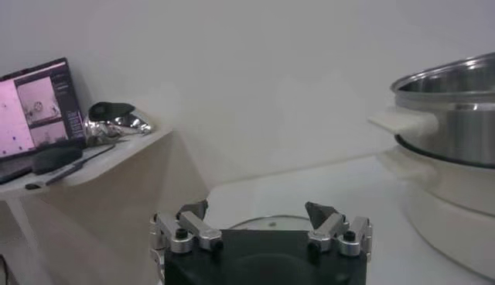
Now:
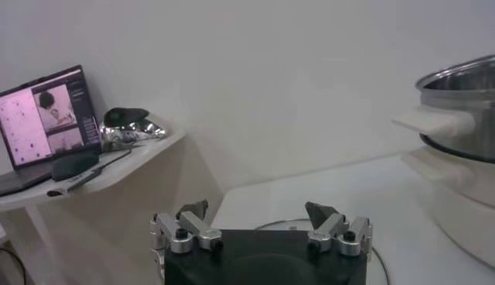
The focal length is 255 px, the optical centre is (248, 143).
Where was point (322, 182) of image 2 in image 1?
[305, 180]
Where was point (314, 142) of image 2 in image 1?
[299, 141]
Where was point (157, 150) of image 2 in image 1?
[141, 145]
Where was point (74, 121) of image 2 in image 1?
[58, 115]
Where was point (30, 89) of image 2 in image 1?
[13, 81]
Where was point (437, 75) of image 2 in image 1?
[412, 78]
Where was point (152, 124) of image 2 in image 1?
[138, 119]
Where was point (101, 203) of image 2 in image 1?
[86, 198]
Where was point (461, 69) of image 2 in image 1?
[434, 72]
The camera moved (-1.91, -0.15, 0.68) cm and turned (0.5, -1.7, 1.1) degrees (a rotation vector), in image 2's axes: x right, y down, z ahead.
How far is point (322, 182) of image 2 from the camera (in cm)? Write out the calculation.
Match in image 1: (305, 180)
Lens distortion: small
With the camera's turn undone = (305, 180) rotated by (-0.5, 1.7, -1.1) degrees = (314, 181)
Parallax in x = 314 - 322 = -8 px, too small to triangulate
Estimated depth ≈ 64.0 cm
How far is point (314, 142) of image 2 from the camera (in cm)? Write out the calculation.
Match in image 1: (299, 141)
Lens distortion: small
With the camera's turn undone = (299, 141) rotated by (-0.5, 1.7, -1.1) degrees = (307, 142)
Parallax in x = 307 - 314 = -7 px, too small to triangulate
Estimated depth ≈ 69.9 cm
